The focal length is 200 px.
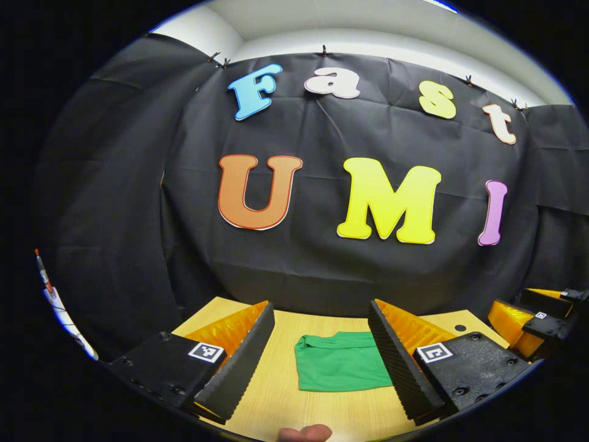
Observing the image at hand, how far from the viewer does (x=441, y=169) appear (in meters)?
0.531

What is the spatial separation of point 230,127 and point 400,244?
81.8cm

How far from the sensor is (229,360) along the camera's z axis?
2.63 inches

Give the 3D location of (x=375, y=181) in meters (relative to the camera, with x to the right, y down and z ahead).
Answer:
(0.260, -0.149, 0.587)

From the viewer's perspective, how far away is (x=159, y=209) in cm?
65.5

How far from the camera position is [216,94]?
66.4cm

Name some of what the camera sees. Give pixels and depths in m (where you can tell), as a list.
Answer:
- wooden table (284,405)
- green shirt (342,369): 0.350 m

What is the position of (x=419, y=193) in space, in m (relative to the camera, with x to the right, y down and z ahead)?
(0.414, -0.111, 0.554)

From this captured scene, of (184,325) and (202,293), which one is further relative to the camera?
(202,293)

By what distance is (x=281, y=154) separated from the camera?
26.04 inches

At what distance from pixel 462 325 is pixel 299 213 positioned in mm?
797

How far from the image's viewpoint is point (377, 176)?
586 mm

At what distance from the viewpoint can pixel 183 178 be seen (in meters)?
0.663

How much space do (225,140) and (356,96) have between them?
0.548 meters

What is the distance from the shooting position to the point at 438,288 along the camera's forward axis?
54.3 centimetres

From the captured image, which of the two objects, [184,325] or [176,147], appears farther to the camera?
[176,147]

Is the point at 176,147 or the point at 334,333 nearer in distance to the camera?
the point at 334,333

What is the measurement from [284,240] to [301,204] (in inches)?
5.69
